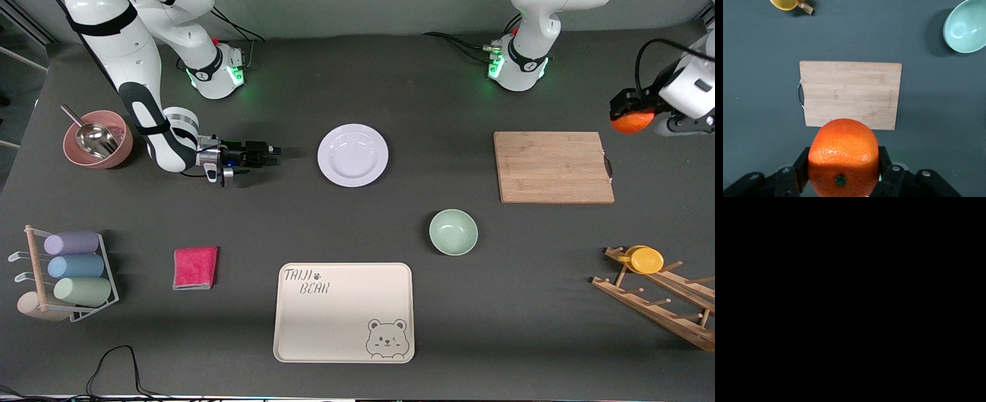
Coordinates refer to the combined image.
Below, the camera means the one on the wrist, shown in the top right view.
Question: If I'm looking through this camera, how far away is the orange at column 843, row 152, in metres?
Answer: About 0.129 metres.

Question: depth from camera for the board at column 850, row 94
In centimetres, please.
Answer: About 54.2 centimetres.

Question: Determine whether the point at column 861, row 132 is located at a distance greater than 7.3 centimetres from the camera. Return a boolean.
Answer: True

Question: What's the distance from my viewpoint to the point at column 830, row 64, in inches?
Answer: About 20.2 inches.

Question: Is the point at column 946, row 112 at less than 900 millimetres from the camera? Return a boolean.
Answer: True

